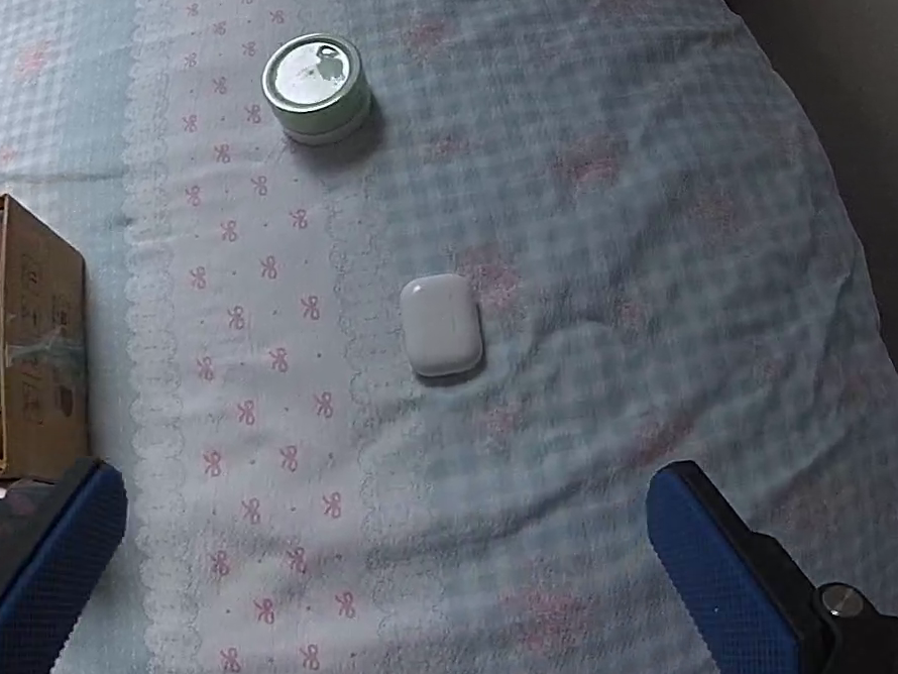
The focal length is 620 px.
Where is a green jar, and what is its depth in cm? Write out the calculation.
Position in the image: (316, 88)
Endpoints: (271, 105), (364, 75)
Size in pixels = sqrt((364 - 271)^2 + (105 - 75)^2) = 98 px
Real size: about 6.4 cm
Distance = focal length * real size / size in pixels = 620 * 6.4 / 98 = 40.5 cm
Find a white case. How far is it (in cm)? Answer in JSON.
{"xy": [442, 325], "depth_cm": 35.8}
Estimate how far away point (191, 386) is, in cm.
37.6
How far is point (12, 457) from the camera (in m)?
0.277
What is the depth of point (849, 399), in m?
0.323
